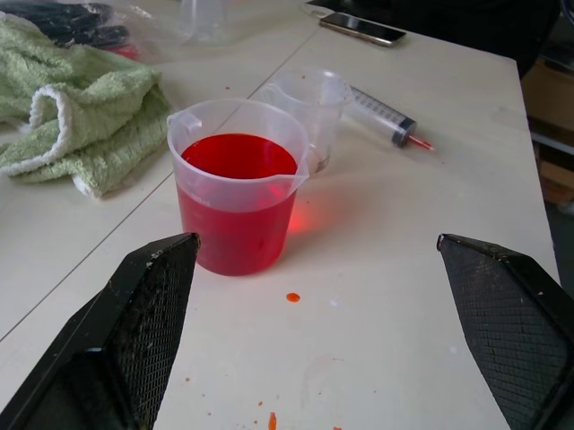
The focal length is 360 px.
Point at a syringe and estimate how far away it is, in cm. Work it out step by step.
Position in the image: (369, 111)
Edges: (383, 135), (396, 111)
Apparent span = √((396 - 383)² + (135 - 111)²) = 27 px
Real span ≈ 3.2 cm
Distance from the camera = focal length × real span / apparent span = 360 × 3.2 / 27 = 42.7 cm
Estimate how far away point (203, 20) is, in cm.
55.1
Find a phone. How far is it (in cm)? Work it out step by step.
Position in the image: (379, 35)
Edges: (324, 17), (398, 41)
Apparent span = √((398 - 324)² + (41 - 17)²) = 78 px
Real span ≈ 16.0 cm
Distance from the camera = focal length × real span / apparent span = 360 × 16.0 / 78 = 73.8 cm
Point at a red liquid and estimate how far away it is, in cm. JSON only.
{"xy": [242, 242], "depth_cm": 25.3}
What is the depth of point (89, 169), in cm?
30.8
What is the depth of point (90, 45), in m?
0.441
